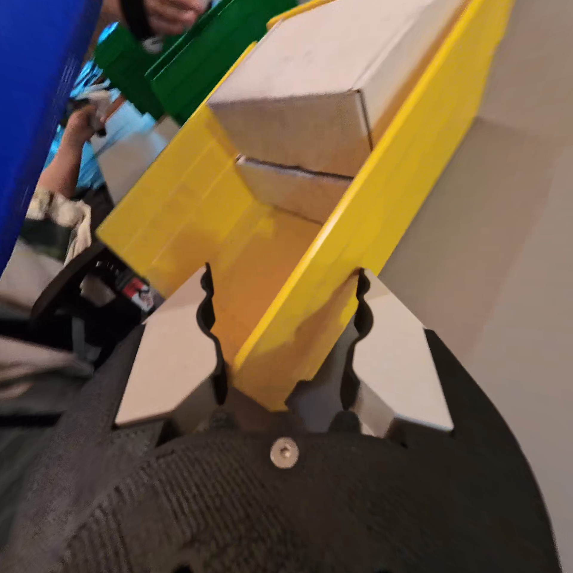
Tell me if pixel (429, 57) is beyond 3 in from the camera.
Yes.
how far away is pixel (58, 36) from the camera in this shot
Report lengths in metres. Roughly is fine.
About 0.11 m.
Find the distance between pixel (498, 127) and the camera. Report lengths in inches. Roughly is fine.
About 8 in.
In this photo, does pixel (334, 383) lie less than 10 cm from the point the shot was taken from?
No.
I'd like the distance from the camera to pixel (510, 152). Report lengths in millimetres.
About 180 mm.
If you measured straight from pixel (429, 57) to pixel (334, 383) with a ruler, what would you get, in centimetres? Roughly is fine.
About 20 cm.
